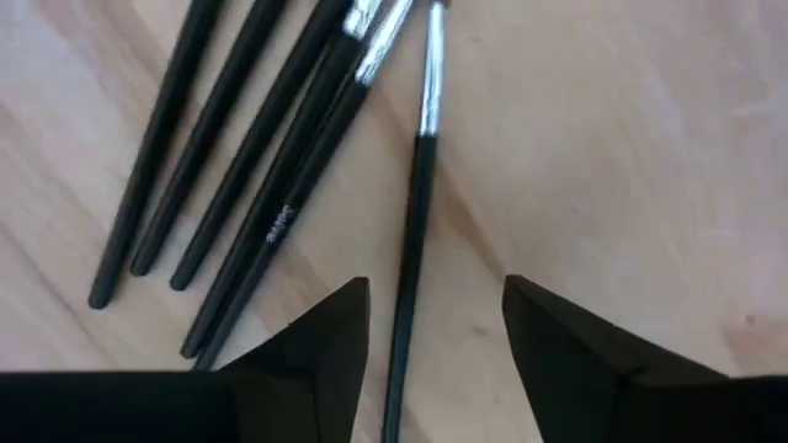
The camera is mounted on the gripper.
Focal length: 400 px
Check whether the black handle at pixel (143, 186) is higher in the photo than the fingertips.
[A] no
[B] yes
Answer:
B
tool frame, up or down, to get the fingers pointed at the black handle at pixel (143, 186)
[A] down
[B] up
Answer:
B
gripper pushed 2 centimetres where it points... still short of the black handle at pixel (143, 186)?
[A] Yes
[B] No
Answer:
B
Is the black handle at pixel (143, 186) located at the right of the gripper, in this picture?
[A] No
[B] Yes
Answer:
A
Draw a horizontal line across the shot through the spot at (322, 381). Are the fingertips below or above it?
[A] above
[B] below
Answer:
A
